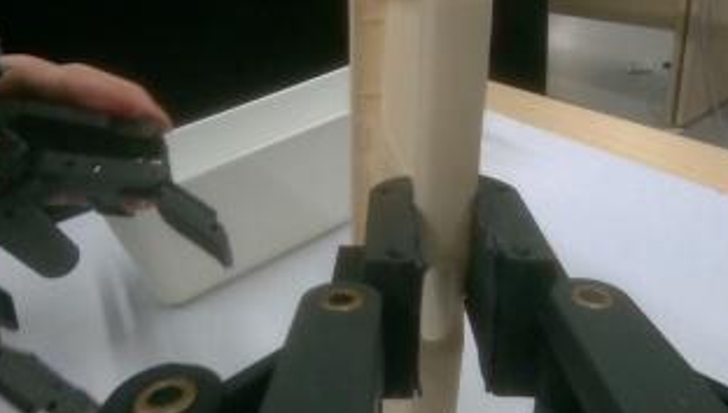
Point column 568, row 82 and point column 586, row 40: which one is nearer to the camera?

Point column 568, row 82.

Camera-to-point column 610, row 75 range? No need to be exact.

Approximately 7 feet.

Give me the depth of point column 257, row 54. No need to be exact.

Approximately 3 feet.

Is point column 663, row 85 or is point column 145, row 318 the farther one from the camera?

Point column 663, row 85.

